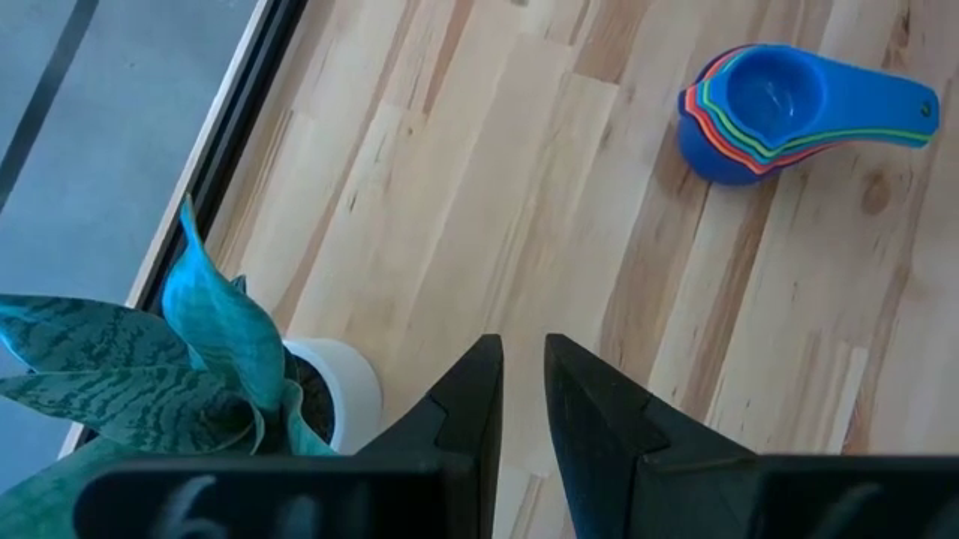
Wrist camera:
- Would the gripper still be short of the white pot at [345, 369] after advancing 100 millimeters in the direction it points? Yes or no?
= yes
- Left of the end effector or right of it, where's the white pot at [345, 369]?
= left
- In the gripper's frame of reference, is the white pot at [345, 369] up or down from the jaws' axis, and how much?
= 115 millimeters down
